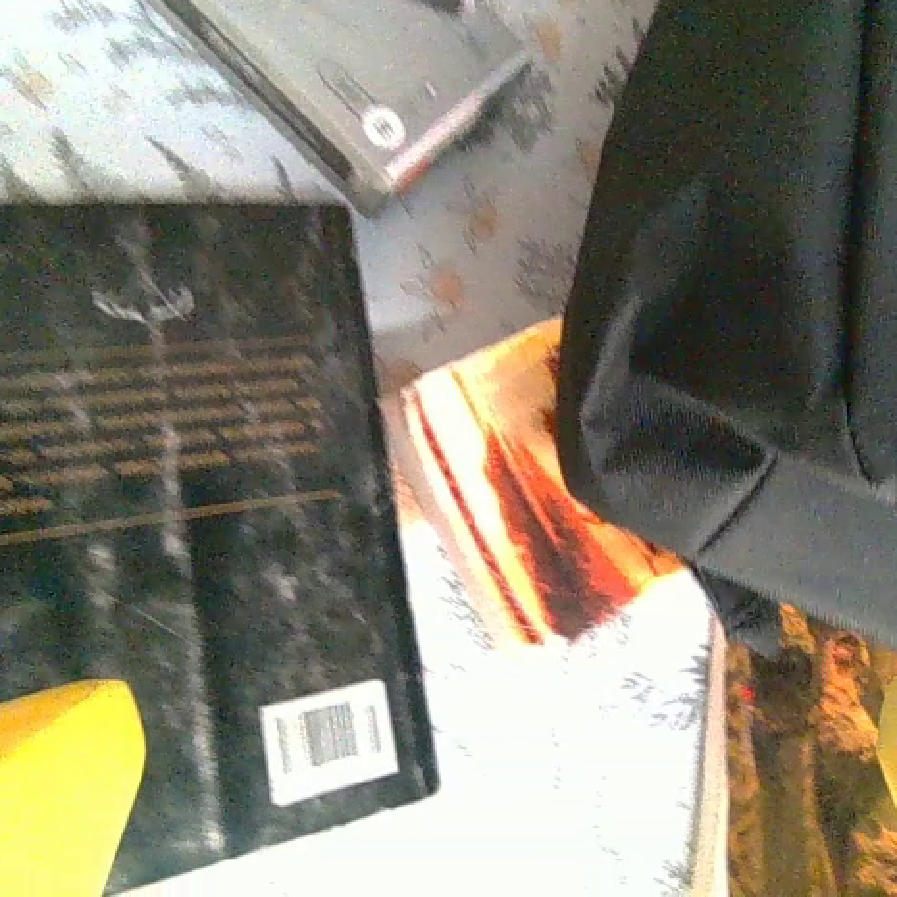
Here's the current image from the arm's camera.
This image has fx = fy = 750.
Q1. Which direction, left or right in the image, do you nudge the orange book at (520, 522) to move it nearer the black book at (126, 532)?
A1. left

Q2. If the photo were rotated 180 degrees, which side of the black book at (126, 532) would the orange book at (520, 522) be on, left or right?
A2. left

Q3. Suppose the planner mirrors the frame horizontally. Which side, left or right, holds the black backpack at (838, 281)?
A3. left

